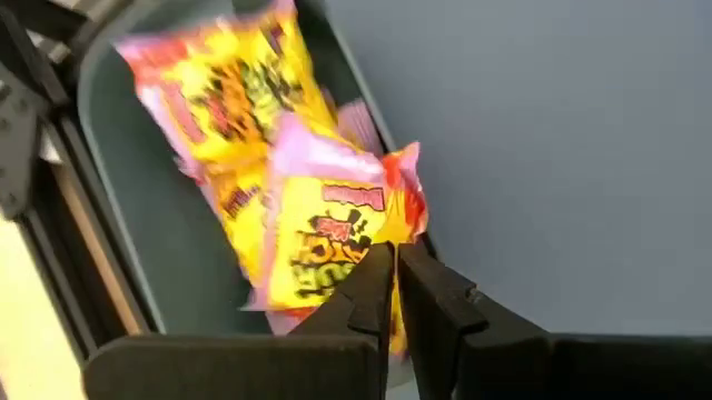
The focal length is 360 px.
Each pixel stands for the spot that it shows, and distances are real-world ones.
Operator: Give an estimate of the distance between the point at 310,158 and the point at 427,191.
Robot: My estimate is 6.0 cm.
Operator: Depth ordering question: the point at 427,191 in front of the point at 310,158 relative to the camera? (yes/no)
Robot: no
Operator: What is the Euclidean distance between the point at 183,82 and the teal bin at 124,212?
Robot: Around 5.4 cm.
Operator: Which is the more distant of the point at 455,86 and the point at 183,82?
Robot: The point at 455,86 is further away.
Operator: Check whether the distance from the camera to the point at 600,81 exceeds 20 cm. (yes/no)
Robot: no
